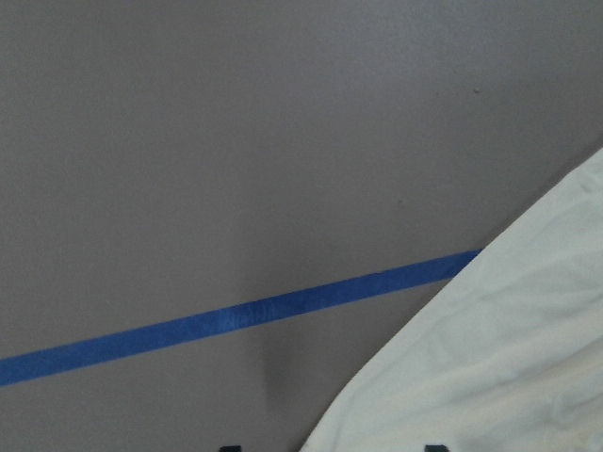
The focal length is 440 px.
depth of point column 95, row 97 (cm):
18.6
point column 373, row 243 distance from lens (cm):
19.6
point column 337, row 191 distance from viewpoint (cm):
19.7
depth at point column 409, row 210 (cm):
20.1
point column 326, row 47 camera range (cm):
20.6
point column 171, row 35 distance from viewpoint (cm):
19.5
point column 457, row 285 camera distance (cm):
19.7
